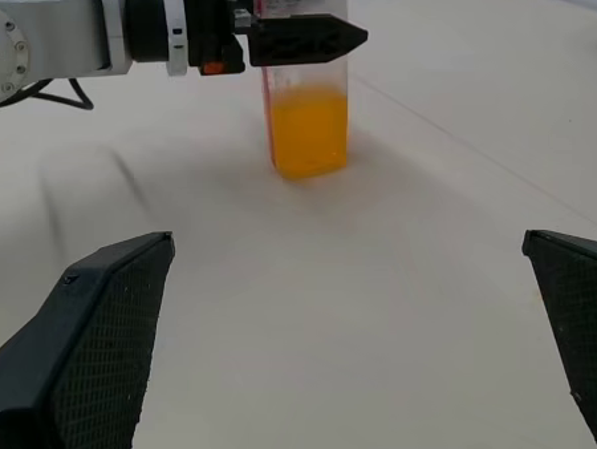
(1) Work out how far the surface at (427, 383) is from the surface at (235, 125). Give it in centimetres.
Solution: 28.2 cm
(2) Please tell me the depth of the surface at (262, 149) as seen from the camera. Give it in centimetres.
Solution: 41.5 cm
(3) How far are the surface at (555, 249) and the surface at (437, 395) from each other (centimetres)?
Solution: 15.8 cm
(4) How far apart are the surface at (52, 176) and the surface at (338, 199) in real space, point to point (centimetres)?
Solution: 21.9 cm
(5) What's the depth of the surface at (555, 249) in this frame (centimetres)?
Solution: 9.3 cm
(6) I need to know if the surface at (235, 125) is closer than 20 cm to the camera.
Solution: no
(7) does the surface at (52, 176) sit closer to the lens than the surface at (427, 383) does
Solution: no
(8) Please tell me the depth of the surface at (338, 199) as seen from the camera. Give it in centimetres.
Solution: 35.7 cm
